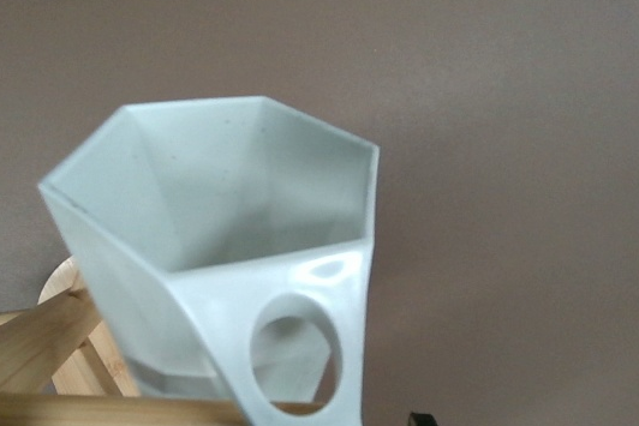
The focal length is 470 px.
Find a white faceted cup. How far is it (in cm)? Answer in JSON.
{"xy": [225, 225], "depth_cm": 19.5}
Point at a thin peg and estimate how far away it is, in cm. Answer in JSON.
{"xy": [117, 413], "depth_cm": 11.2}
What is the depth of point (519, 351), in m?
0.441
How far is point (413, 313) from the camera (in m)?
0.413
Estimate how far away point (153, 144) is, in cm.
16.8
